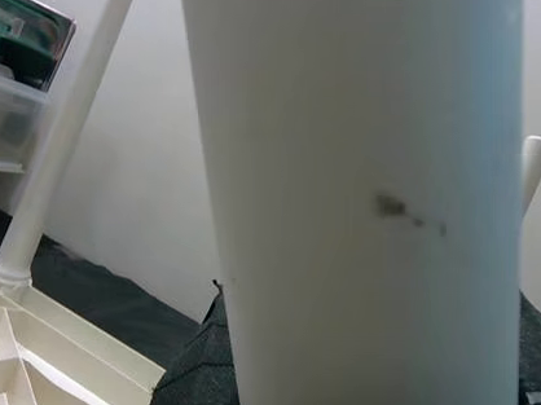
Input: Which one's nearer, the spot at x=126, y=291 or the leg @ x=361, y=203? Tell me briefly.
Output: That would be the leg @ x=361, y=203.
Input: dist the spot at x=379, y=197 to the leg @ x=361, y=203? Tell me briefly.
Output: Approximately 0.2 centimeters.
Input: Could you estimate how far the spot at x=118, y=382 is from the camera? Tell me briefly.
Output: The spot at x=118, y=382 sits about 52.6 centimeters away.
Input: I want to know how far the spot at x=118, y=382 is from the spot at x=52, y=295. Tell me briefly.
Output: Close to 25.9 centimeters.
